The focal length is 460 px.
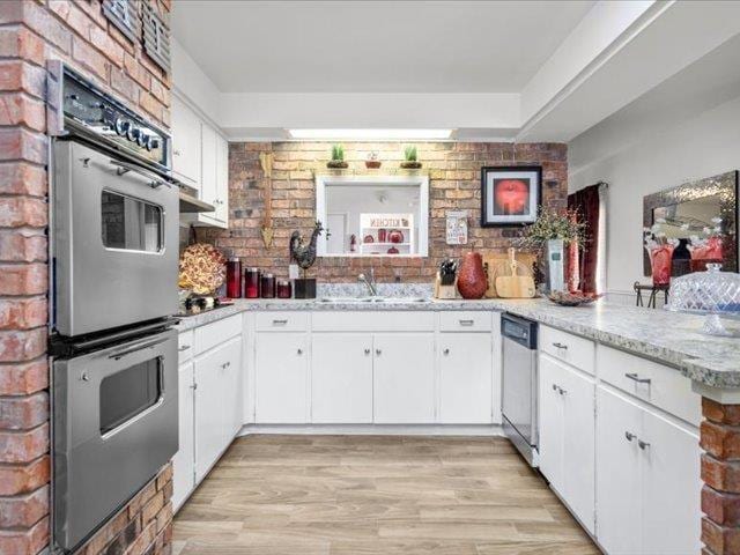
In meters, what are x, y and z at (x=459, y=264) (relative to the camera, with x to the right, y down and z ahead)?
(0.71, -0.11, 3.65)

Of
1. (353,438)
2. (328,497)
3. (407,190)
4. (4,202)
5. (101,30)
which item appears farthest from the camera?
(407,190)

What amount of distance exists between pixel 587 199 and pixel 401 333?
467 centimetres

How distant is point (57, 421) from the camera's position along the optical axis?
1022 millimetres

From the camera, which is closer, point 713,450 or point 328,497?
point 713,450

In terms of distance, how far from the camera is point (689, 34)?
2.00 metres

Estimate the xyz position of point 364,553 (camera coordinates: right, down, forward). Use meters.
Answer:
(-0.02, 1.09, 1.81)

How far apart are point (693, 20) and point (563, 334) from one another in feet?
4.64

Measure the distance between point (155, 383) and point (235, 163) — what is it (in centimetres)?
255

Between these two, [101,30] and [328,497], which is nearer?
[101,30]

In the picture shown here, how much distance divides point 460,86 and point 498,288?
1.51 meters

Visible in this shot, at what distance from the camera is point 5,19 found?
945 mm

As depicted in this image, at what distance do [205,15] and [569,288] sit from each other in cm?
305

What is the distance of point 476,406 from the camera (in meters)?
3.07

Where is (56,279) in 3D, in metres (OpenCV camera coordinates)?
(-0.70, 0.00, 1.02)

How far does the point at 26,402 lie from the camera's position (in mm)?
967

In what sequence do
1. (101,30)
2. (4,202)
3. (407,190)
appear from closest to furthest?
(4,202), (101,30), (407,190)

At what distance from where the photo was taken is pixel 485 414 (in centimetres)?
307

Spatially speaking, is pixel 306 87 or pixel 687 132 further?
pixel 687 132

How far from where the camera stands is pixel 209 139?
3295 millimetres

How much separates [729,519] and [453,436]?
2173 millimetres

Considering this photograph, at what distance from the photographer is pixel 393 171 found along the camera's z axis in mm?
3662

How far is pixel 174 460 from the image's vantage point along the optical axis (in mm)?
1964
